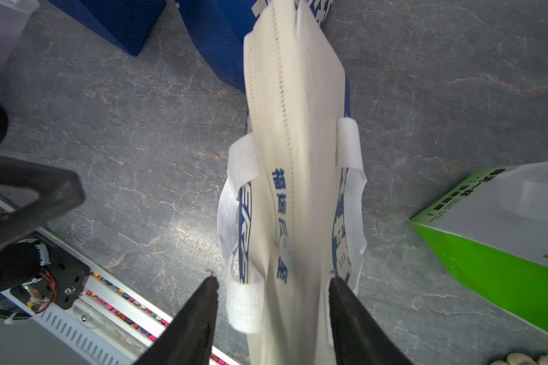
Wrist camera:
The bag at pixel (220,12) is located 198 millimeters from the end effector's fingertips.
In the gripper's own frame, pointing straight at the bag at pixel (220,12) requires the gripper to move up.
